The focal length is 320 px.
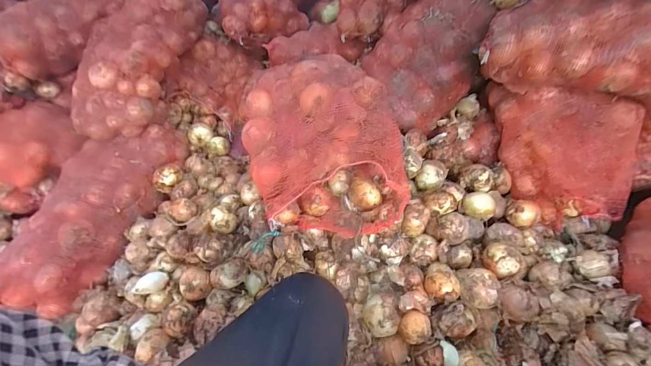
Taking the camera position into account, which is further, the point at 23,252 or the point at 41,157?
the point at 41,157

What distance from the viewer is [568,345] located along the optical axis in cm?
68.8

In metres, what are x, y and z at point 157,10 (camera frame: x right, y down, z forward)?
(-0.650, -0.666, 1.221)

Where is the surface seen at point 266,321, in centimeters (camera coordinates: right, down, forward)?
(-7.4, 17.4, 39.7)

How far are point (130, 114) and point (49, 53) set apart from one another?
2.074 ft

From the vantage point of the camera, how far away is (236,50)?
55.47 inches

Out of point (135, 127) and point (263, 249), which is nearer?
point (263, 249)

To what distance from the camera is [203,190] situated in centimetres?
109.4

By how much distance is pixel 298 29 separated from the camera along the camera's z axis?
4.520ft

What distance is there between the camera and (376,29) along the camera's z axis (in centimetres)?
116.7

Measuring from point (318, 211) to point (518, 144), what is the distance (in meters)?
0.664

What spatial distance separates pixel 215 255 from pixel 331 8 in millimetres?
1015

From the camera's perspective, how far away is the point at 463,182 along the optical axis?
3.170 ft

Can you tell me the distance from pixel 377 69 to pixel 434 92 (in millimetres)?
227

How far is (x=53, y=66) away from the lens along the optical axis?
131.7cm

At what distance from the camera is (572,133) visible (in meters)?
0.925

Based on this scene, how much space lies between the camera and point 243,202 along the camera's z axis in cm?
95.9

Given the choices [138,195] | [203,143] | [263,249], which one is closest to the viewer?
[263,249]

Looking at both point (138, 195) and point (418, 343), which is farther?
point (138, 195)

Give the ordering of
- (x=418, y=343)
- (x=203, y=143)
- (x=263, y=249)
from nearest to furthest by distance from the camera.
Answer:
(x=418, y=343) < (x=263, y=249) < (x=203, y=143)

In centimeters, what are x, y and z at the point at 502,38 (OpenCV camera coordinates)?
(42.0, -34.4, 76.2)

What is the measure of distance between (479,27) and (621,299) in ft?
2.546

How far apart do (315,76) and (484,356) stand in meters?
0.790
